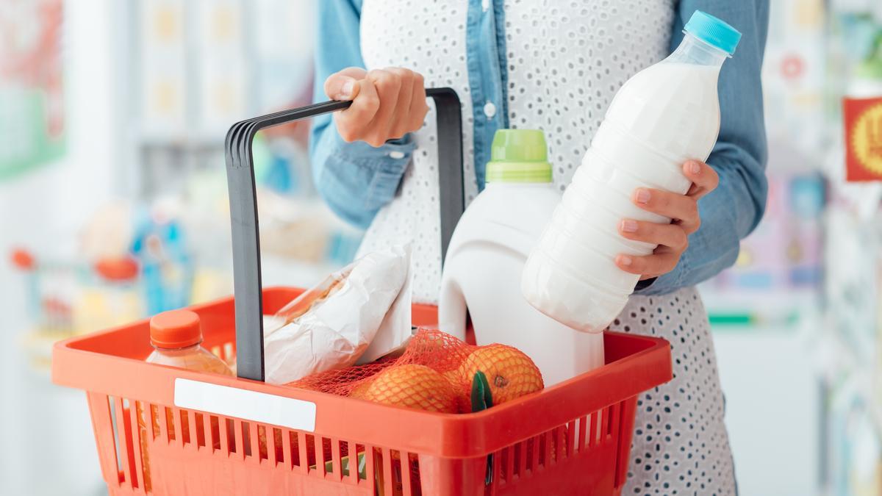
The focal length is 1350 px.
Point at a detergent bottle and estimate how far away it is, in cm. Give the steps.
Pixel: (503, 262)
Edges: (497, 131), (546, 384)
Apparent size = √((546 − 497)² + (384 − 131)²) = 258 px
True size ≈ 20.5 cm
Distance = focal length × true size ÷ apparent size = 1350 × 20.5 ÷ 258 = 107.3 cm
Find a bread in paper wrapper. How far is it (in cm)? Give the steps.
Pixel: (339, 317)
Edges: (265, 369), (409, 267)
Apparent size = √((409 − 265)² + (369 − 267)²) = 176 px
True size ≈ 13.7 cm
Distance = focal length × true size ÷ apparent size = 1350 × 13.7 ÷ 176 = 105.1 cm
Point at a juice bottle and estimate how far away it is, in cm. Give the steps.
Pixel: (175, 354)
Edges: (150, 490), (187, 310)
Apparent size = √((187 − 150)² + (490 − 310)²) = 184 px
True size ≈ 14.1 cm
Distance = focal length × true size ÷ apparent size = 1350 × 14.1 ÷ 184 = 103.5 cm
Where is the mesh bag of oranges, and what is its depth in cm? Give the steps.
Pixel: (433, 375)
Edges: (288, 384), (537, 369)
Apparent size = √((537 − 288)² + (384 − 369)²) = 249 px
True size ≈ 17.9 cm
Distance = focal length × true size ÷ apparent size = 1350 × 17.9 ÷ 249 = 97.0 cm
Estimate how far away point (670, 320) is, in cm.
129.6
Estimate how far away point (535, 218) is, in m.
1.049
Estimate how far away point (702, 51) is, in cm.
95.1
